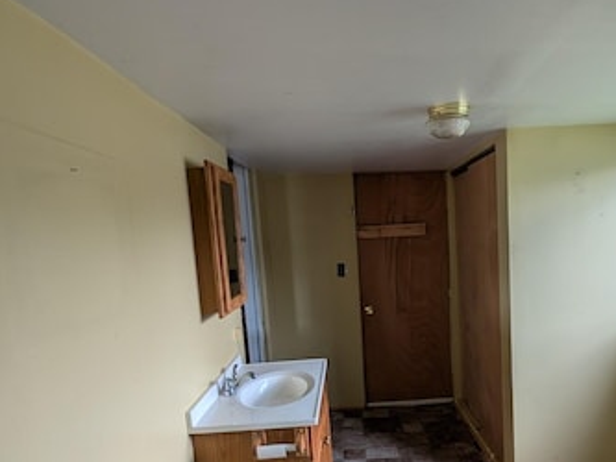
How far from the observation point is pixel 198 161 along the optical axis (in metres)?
2.29

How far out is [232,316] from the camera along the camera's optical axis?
8.94 feet

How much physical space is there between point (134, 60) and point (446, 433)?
128 inches

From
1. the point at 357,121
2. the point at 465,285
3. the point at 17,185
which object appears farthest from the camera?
the point at 465,285

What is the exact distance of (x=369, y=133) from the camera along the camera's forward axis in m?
2.48

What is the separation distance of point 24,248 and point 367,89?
3.85 ft

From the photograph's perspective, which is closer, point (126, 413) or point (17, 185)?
point (17, 185)

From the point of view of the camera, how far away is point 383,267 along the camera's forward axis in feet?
13.1

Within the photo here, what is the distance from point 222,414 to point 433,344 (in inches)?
99.0

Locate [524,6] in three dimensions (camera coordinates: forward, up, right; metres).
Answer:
(1.07, 0.51, 0.51)

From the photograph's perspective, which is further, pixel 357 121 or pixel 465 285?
pixel 465 285

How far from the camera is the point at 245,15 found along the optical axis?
1.14m

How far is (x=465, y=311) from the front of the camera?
359 centimetres

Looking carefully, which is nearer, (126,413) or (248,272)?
(126,413)

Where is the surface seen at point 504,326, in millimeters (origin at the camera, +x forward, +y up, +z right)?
(2512, -568, 1167)

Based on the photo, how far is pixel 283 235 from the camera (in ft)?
13.1

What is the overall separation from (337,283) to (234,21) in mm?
3025

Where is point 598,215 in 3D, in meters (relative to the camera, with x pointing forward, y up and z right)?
(2.37, 0.08, 1.63)

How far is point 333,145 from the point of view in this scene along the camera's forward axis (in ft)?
9.12

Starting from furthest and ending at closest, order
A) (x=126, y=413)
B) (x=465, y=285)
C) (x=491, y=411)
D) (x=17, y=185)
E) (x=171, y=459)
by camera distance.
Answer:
(x=465, y=285) → (x=491, y=411) → (x=171, y=459) → (x=126, y=413) → (x=17, y=185)

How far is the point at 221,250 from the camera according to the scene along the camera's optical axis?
2.23m

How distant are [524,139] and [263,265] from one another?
7.39ft

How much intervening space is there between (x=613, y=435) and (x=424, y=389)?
178 cm
